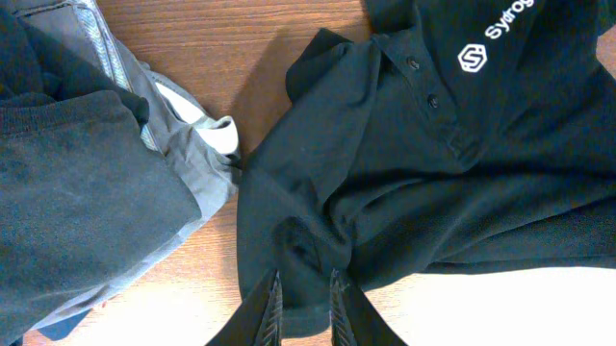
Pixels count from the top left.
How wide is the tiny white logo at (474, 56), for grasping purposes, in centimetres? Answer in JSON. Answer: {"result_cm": 2.4}
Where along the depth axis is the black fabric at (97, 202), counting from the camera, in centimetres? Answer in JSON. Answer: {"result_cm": 18.6}
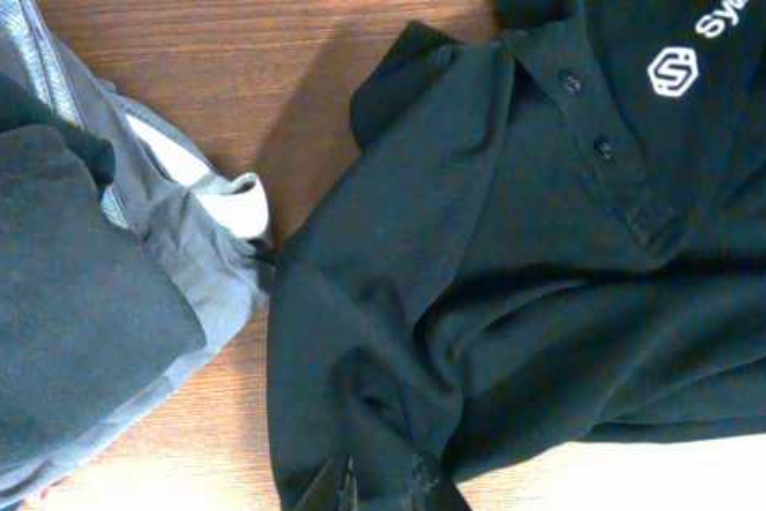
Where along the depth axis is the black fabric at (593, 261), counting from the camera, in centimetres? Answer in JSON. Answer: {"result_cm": 27.9}
